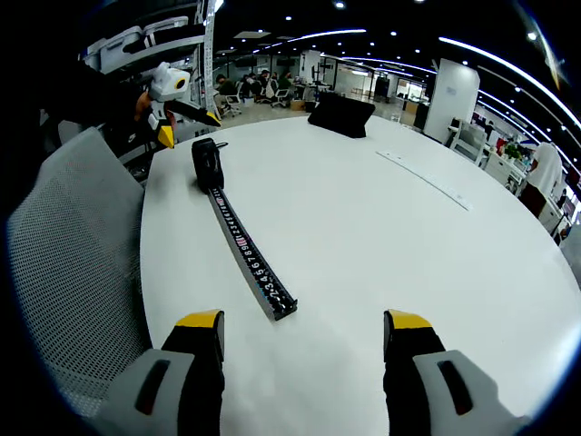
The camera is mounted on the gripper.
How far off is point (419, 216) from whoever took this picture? 11.4 inches
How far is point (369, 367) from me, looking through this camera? 5.1 inches
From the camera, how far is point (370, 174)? 15.2 inches
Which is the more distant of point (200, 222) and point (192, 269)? point (200, 222)
